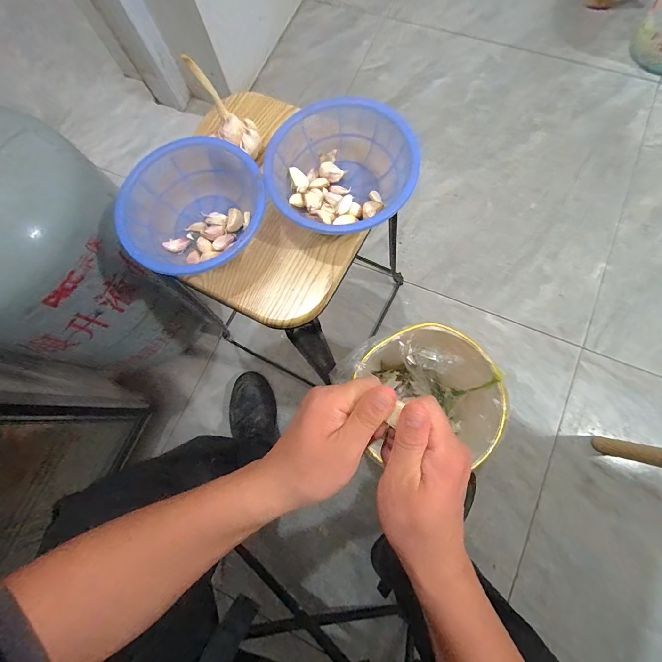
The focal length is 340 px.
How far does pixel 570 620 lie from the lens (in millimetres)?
681

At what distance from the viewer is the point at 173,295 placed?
59.8cm

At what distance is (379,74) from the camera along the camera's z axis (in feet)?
3.40

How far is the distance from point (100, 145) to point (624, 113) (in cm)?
153.1

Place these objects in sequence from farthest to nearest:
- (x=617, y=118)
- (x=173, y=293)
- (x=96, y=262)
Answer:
(x=617, y=118) → (x=173, y=293) → (x=96, y=262)

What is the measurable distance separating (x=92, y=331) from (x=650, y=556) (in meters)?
1.12

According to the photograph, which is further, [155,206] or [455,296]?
[455,296]

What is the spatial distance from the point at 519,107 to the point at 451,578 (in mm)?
1202

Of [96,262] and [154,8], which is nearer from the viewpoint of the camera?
[96,262]

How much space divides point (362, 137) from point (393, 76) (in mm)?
839

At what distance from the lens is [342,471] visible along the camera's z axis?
238 mm

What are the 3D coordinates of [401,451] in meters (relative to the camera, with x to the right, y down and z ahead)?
(0.049, 0.084, 0.237)

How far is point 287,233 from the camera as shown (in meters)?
0.40

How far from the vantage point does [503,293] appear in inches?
32.59

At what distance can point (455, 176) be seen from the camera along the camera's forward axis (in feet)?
2.93

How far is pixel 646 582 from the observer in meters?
0.69

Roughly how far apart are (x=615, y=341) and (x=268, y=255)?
83.3cm

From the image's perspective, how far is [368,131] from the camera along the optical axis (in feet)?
1.30

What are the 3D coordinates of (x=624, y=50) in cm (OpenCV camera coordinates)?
(87.2, -83.4, 100.8)

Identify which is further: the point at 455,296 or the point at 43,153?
the point at 455,296

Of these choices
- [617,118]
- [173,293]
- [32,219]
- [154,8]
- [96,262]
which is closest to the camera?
[32,219]

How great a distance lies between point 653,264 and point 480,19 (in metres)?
0.93

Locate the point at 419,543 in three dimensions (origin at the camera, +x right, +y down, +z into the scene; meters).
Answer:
(0.058, 0.139, 0.222)
